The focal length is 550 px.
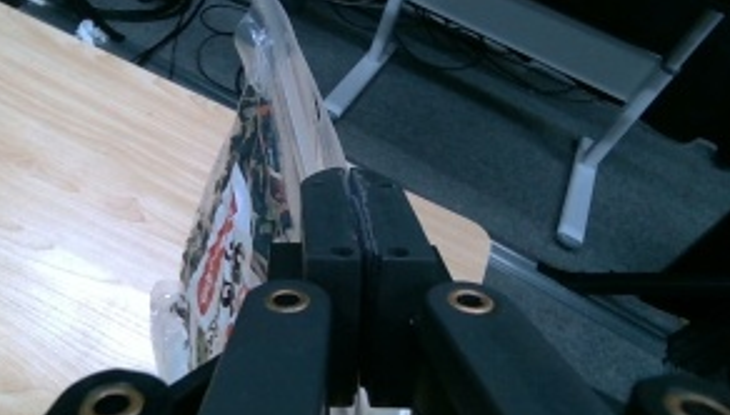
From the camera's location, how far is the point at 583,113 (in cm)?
185.6

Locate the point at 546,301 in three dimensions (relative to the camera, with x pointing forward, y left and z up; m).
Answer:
(1.312, -0.410, -0.215)

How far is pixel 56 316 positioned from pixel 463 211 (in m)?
1.157

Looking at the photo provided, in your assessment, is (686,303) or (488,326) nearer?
(488,326)

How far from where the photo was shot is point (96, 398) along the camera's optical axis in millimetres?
56

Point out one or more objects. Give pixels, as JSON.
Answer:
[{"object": "bag", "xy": [253, 196]}]

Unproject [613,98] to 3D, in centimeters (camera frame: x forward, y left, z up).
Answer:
(155.6, -66.8, 29.7)

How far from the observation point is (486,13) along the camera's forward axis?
153.2cm

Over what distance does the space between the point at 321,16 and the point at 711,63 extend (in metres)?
1.170

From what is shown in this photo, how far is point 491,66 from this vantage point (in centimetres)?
189.5

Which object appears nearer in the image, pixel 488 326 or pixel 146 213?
pixel 488 326

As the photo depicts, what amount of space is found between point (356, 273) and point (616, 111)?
204.8 centimetres

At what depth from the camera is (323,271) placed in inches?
3.20

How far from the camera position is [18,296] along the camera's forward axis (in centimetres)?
38.0

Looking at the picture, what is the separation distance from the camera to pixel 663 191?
5.593 ft

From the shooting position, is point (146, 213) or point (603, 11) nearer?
point (146, 213)

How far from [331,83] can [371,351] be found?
5.173 ft

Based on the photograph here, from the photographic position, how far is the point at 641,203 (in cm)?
164.2
